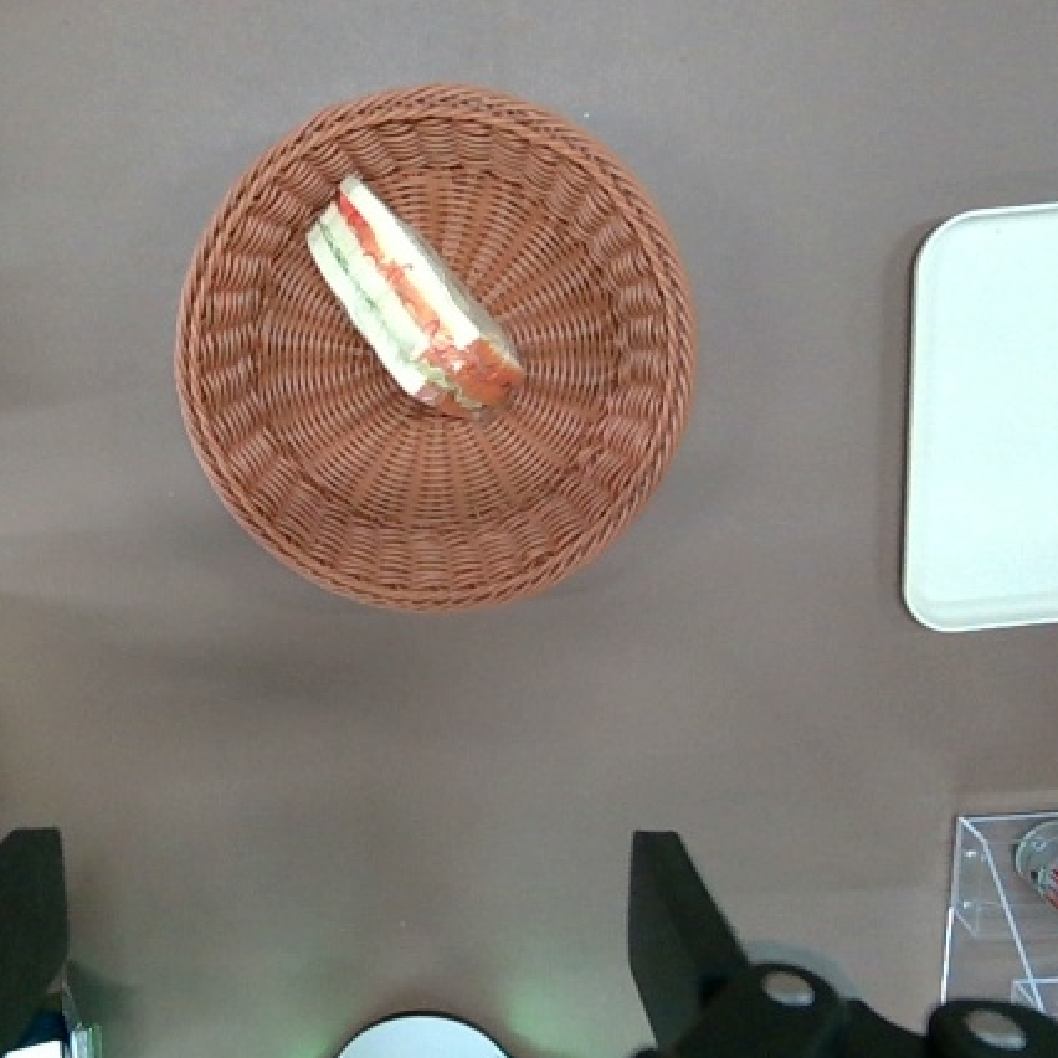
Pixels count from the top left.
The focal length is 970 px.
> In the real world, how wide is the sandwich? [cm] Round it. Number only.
6
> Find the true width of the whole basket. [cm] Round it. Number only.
29
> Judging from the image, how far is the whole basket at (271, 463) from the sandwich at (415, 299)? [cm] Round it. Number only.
16
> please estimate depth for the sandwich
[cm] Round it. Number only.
48
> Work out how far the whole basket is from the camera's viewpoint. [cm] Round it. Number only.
59
